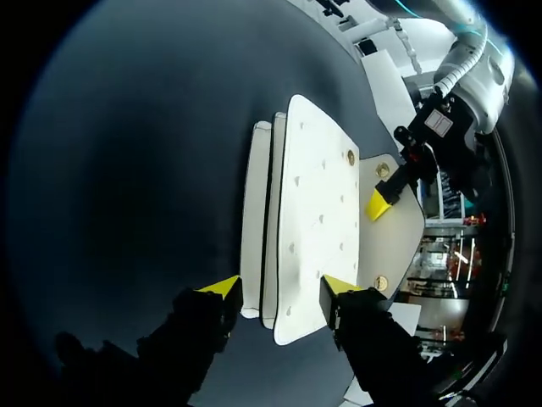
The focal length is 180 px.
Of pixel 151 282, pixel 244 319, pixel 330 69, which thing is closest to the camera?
pixel 151 282

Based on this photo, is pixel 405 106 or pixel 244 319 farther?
pixel 405 106

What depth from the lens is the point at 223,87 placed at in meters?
0.140

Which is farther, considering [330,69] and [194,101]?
[330,69]

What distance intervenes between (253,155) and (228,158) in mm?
24

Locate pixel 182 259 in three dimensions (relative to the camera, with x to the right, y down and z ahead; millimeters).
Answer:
(-75, 37, 118)

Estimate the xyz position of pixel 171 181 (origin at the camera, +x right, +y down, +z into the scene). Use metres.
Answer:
(-0.082, -0.022, 0.115)

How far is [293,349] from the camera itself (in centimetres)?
19.3

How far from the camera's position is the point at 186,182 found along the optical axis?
0.403 ft

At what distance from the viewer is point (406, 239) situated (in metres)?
0.171

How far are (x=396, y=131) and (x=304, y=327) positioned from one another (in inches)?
7.23

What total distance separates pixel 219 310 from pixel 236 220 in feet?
0.306

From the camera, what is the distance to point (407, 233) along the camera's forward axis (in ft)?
0.560

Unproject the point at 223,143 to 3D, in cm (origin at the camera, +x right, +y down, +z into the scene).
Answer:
(-5.1, -5.9, 14.3)

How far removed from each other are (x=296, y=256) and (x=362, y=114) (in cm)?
43.0

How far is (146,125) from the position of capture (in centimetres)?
9.7

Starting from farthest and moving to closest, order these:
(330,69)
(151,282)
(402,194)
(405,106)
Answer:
(405,106)
(330,69)
(402,194)
(151,282)

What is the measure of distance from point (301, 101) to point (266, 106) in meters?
0.065

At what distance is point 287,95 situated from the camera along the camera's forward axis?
0.199 metres

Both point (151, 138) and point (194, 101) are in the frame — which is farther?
point (194, 101)

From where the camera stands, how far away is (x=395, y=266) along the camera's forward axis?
6.94 inches

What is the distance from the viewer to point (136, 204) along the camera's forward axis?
0.096m

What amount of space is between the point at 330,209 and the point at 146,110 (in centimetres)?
17.6
